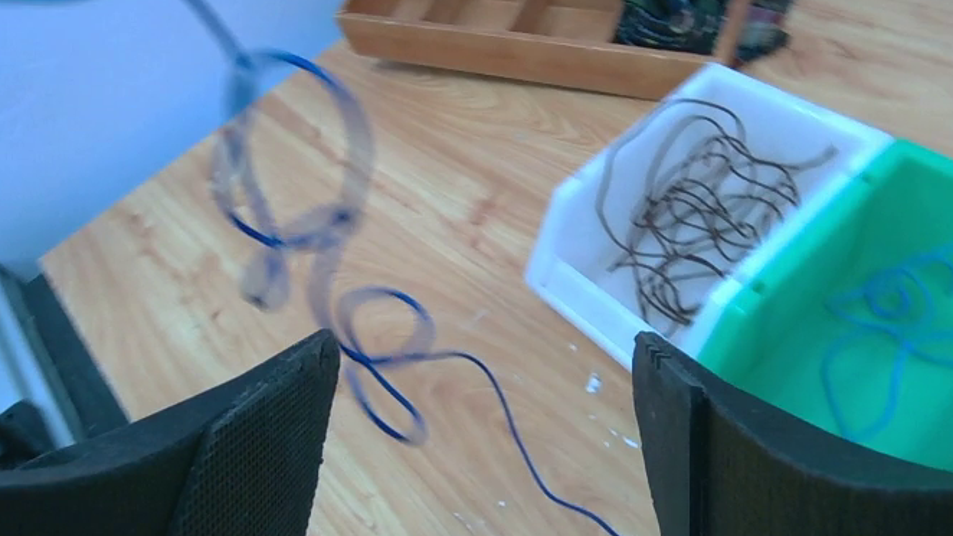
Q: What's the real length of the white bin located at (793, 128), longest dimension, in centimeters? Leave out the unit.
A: 18.5
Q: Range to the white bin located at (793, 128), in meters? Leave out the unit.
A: 0.363
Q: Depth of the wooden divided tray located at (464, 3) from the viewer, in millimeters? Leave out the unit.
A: 592
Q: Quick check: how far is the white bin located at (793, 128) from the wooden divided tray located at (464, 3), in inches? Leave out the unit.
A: 14.0
